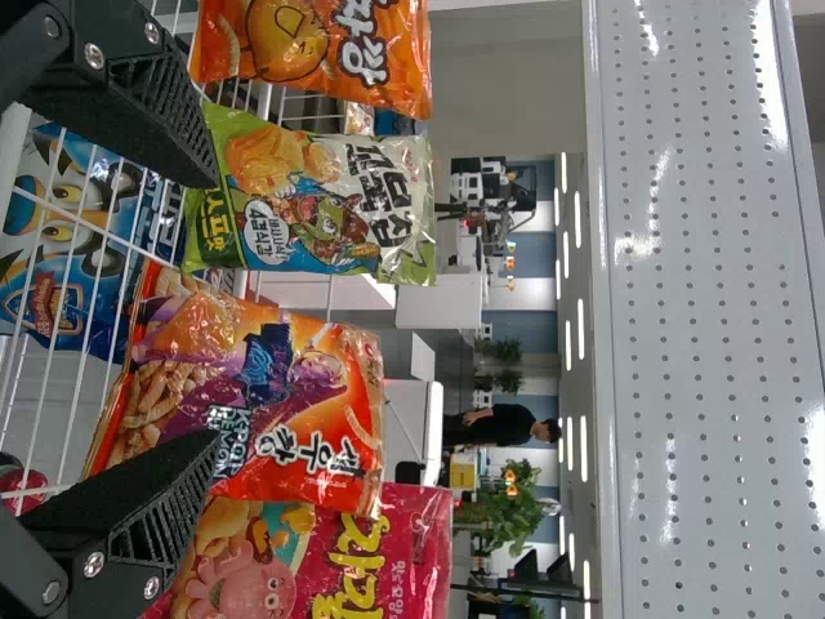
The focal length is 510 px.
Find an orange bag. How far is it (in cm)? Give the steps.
Location: (356, 50)
Endpoints: (192, 59), (429, 59)
Apparent size = 429 - 192 = 237 px
Real size: about 22.9 cm
Distance = focal length * real size / apparent size = 510 * 22.9 / 237 = 49.3 cm
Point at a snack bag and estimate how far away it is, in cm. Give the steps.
Location: (342, 205)
Endpoints: (308, 270), (317, 135)
Apparent size = sqrt((317 - 308)^2 + (270 - 135)^2) = 135 px
Real size: about 12.6 cm
Distance = focal length * real size / apparent size = 510 * 12.6 / 135 = 47.6 cm
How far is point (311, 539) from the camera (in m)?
0.403
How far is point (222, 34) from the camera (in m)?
0.449
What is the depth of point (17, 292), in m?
0.415
